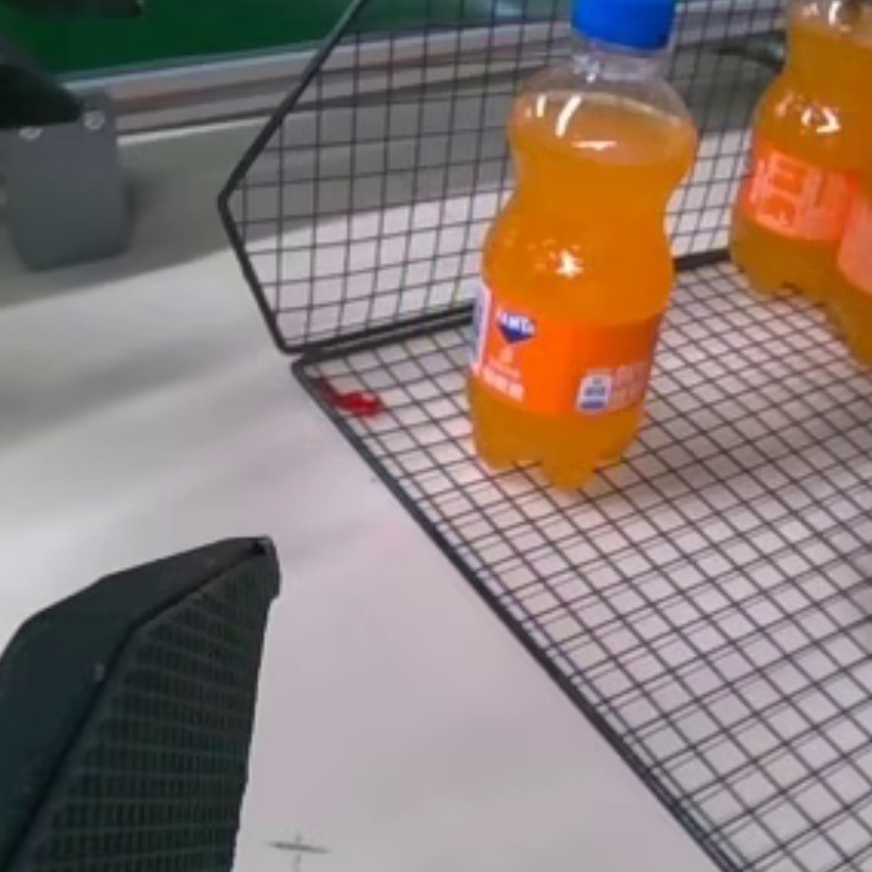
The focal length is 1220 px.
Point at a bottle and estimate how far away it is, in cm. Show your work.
Pixel: (578, 271)
Opposite edges: (501, 213), (667, 244)
Size in pixels = sqrt((667 - 501)^2 + (244 - 213)^2) = 169 px
Physical size: about 5.2 cm
Depth = focal length * physical size / size in pixels = 1220 * 5.2 / 169 = 37.5 cm
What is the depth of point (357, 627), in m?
0.35
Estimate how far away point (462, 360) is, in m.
0.47
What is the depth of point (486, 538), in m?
0.39
